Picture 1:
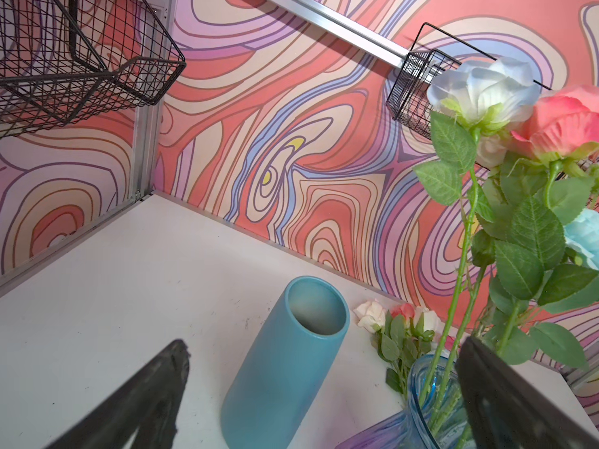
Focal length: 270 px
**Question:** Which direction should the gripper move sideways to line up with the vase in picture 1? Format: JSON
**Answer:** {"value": "right"}

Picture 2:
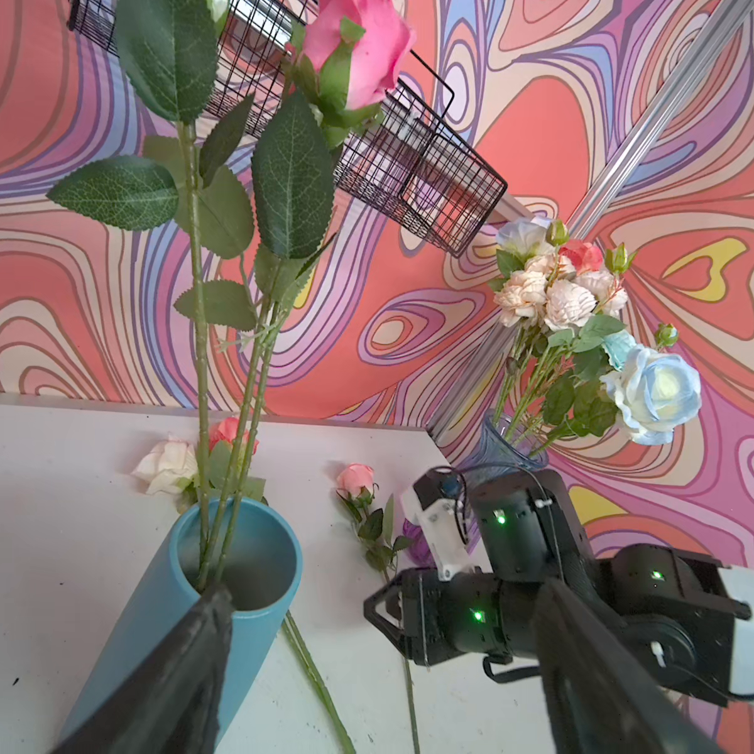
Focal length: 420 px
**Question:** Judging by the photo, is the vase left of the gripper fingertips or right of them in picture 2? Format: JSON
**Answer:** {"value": "left"}

